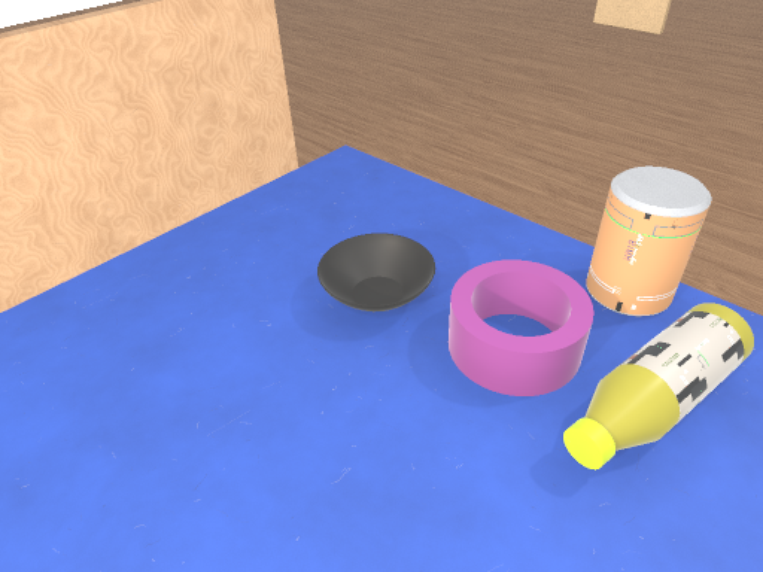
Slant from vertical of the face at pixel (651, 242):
0°
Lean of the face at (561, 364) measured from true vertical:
0°
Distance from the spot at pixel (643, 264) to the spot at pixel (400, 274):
20.9 cm
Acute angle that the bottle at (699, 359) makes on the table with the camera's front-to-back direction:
54°
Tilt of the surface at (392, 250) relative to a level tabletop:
49°
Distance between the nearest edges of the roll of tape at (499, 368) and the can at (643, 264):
4.0 cm
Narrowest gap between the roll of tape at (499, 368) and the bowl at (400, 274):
2.5 cm
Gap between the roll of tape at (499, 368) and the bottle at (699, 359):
2.6 cm
